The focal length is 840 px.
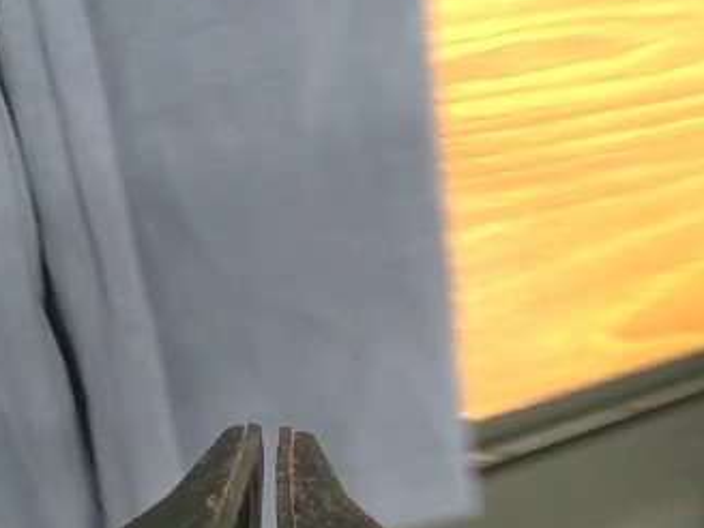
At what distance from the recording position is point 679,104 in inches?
11.76

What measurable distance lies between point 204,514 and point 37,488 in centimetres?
13.4

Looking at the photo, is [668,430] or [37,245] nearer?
[37,245]

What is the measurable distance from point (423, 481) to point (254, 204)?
0.11 m

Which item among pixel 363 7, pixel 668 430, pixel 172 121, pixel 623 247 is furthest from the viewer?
pixel 668 430

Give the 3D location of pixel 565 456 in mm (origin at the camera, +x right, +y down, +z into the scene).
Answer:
(76, 68, 297)

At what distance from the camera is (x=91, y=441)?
21.5 cm

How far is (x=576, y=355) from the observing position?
29.2 centimetres

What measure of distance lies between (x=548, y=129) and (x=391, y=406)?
0.10 m

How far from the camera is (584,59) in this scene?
0.28m

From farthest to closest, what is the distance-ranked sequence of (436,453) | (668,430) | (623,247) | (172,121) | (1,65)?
(668,430) → (623,247) → (436,453) → (172,121) → (1,65)

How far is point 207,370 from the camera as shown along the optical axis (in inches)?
9.07

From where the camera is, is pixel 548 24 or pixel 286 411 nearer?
pixel 286 411

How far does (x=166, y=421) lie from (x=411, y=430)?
0.08 m

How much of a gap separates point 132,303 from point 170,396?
28 millimetres

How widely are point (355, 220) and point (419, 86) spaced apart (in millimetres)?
43

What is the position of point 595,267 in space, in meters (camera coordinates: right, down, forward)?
(0.082, 0.002, 0.291)

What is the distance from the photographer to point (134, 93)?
214mm

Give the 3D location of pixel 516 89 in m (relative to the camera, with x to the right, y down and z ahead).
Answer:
(0.050, -0.053, 0.266)

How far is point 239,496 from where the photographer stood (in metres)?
0.10

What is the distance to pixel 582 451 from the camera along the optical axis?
0.987ft

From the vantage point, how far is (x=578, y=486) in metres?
0.30
